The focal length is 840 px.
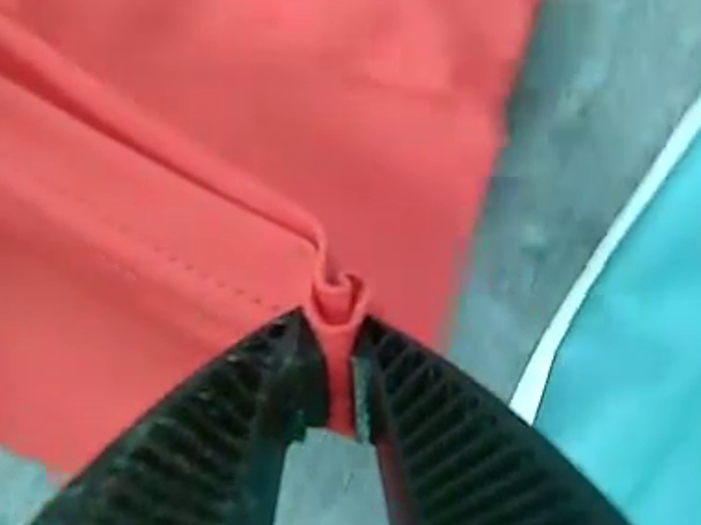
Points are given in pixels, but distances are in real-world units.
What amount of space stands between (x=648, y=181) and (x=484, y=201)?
4.5 centimetres

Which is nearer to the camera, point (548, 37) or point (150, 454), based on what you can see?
point (150, 454)

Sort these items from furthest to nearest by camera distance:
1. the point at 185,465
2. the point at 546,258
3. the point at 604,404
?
1. the point at 546,258
2. the point at 604,404
3. the point at 185,465

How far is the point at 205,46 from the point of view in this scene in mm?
204

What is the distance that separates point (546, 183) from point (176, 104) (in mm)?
98

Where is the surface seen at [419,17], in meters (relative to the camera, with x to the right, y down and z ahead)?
(0.017, -0.060, 0.202)

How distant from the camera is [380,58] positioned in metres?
0.203

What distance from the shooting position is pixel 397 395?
115mm

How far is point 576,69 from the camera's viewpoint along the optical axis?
0.218 meters

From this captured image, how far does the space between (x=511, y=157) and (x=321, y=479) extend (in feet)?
0.332

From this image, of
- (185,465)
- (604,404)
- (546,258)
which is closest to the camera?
(185,465)

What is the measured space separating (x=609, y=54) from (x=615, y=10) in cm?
1.2

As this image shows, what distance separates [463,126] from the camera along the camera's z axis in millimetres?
204

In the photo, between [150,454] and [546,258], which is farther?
[546,258]

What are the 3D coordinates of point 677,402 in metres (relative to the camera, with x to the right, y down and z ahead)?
(0.081, 0.035, 0.206)

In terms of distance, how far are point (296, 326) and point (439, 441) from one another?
35 millimetres

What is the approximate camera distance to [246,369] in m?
0.120

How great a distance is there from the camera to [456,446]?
0.337ft

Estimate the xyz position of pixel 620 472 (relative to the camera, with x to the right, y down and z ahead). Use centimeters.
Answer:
(6.4, 5.0, 19.9)

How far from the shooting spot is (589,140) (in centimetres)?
22.1

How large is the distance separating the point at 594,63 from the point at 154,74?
11.4 centimetres

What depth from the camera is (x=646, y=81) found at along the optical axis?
0.220m
